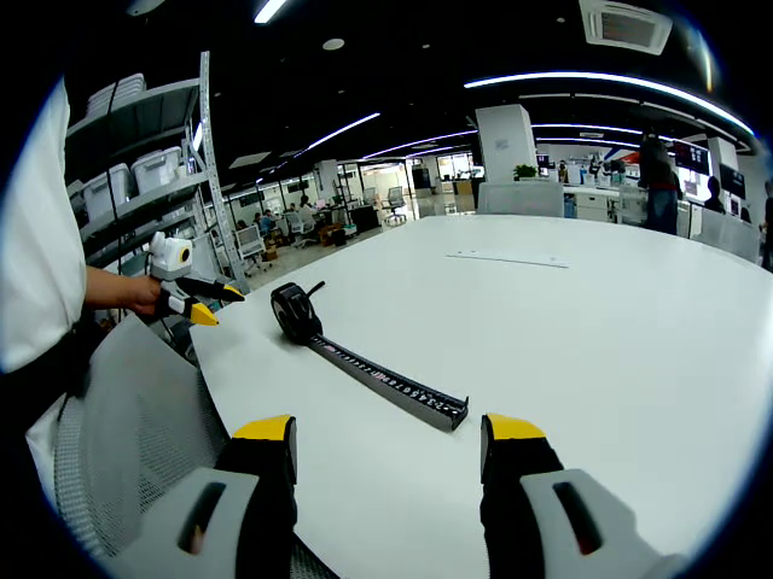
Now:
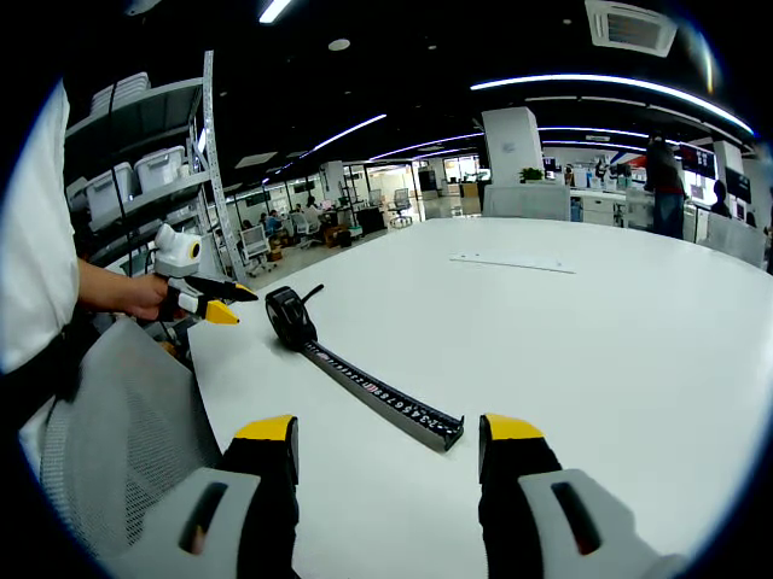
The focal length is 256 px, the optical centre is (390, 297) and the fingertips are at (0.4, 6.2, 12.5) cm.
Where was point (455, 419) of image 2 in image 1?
[460, 400]
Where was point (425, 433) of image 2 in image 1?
[432, 415]
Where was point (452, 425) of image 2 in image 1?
[457, 406]
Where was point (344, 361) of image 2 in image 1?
[351, 352]
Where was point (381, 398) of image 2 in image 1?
[389, 385]
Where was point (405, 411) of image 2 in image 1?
[412, 396]
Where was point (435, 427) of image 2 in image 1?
[441, 409]
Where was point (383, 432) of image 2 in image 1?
[389, 419]
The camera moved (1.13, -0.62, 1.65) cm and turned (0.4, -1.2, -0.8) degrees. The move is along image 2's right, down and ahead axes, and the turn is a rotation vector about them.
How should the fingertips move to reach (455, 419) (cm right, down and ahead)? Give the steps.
Same point in image 1: (460, 400)
Lens distortion: too large to triangulate
Estimated depth: about 18.6 cm
Right of the camera: about 5.3 cm
Down from the camera: about 9.8 cm
From the fingertips = (right, down, depth) - fingertips = (5.3, 9.8, 18.6) - (0.4, 6.2, 12.5) = (4.9, 3.6, 6.1) cm
Between the fingers? no
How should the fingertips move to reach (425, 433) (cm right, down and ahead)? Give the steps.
Same point in image 1: (432, 415)
Lens distortion: too large to triangulate
Estimated depth: about 18.6 cm
Right of the camera: about 2.9 cm
Down from the camera: about 11.1 cm
From the fingertips = (right, down, depth) - fingertips = (2.9, 11.1, 18.6) - (0.4, 6.2, 12.5) = (2.5, 4.9, 6.1) cm
Between the fingers? no
